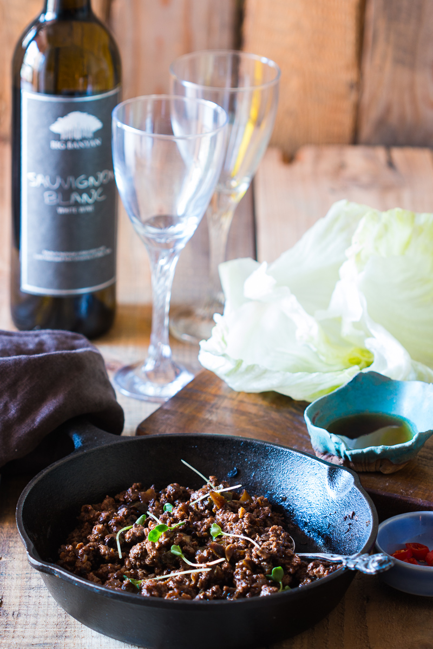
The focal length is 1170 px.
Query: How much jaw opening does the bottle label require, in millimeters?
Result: 69
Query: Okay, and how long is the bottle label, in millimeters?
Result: 145
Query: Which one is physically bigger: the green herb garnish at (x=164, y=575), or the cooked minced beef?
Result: cooked minced beef
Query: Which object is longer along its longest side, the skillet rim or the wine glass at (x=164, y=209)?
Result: wine glass
